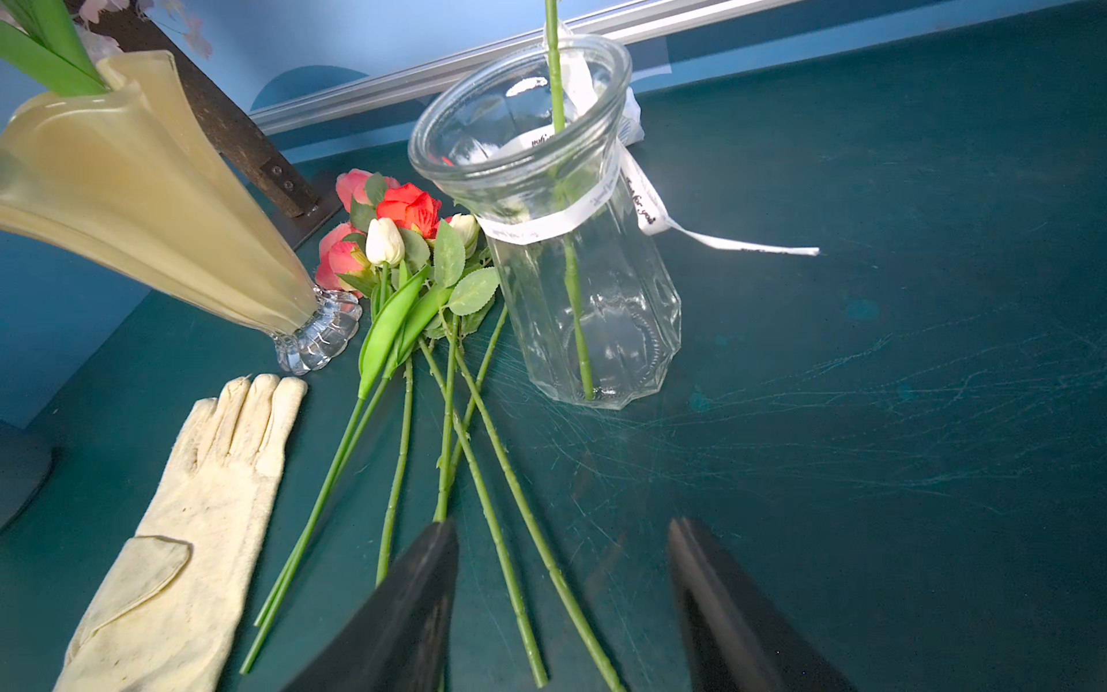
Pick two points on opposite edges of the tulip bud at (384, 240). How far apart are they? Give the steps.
Physical size ~ 4.2 cm
Edges: (384, 218), (384, 263)
Size in the image = 263 - 218 = 45 px
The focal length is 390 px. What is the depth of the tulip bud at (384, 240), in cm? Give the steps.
Distance = focal length * physical size / size in the image = 390 * 4.2 / 45 = 36.4 cm
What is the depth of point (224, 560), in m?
0.29
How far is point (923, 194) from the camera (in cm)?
28.9
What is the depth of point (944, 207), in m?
0.28
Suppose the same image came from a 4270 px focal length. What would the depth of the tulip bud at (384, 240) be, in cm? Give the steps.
Distance = focal length * physical size / size in the image = 4270 * 4.2 / 45 = 398.5 cm
